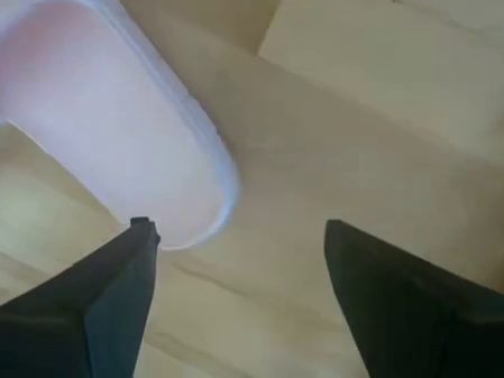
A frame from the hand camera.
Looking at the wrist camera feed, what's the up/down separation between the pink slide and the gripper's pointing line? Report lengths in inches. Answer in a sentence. In the wrist view, the vertical jog that puts the tool tip in line with the pink slide is 2.0 inches up.
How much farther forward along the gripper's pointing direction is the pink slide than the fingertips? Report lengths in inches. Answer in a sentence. Along the gripper's pointing direction, the pink slide lies ahead of the fingertips by 3.7 inches.
